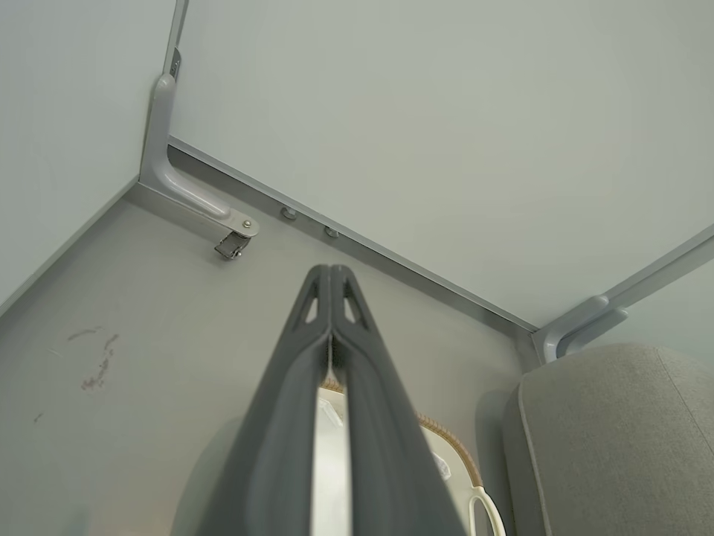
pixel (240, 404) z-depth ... 501 millimetres.
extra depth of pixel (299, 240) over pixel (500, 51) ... 255 millimetres.
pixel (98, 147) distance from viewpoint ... 381 millimetres.
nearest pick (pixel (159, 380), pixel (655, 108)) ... Pixel (159, 380).
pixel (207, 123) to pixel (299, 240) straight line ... 292 millimetres.
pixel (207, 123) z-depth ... 609 millimetres.
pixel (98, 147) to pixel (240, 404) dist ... 377 millimetres.
